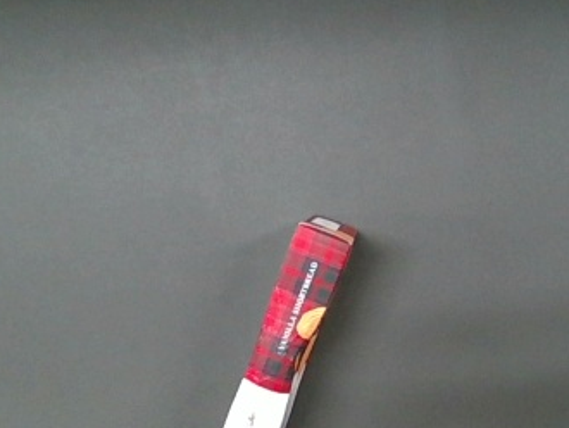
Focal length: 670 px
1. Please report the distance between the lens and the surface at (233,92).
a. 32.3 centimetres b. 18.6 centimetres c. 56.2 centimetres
c
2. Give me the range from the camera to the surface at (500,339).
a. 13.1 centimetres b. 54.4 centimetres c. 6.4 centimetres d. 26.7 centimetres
b
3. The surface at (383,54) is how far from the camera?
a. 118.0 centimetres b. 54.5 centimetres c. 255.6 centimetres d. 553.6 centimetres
b
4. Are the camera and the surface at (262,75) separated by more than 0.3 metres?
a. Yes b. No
a
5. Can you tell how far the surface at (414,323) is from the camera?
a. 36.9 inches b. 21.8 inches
b
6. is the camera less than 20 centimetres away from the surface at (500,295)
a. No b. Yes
a
